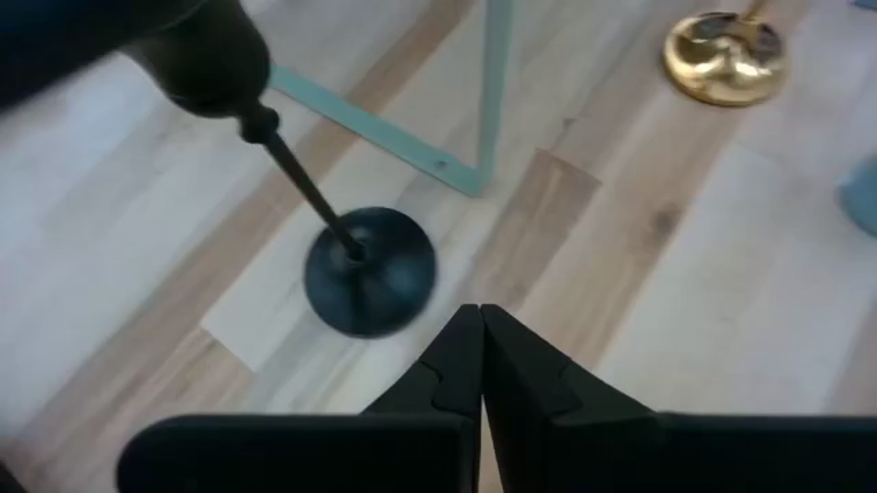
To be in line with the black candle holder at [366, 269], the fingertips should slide 4.9 cm to the left.
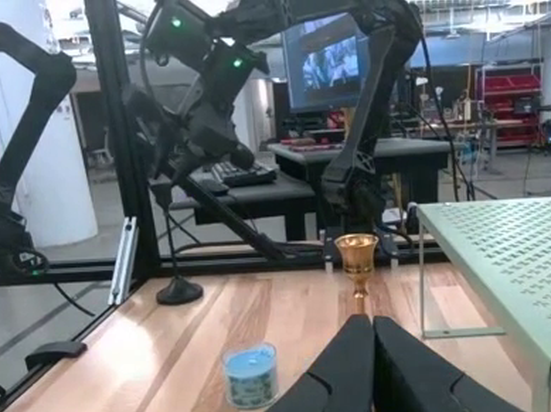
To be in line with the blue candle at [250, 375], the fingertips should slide 7.9 cm to the left.
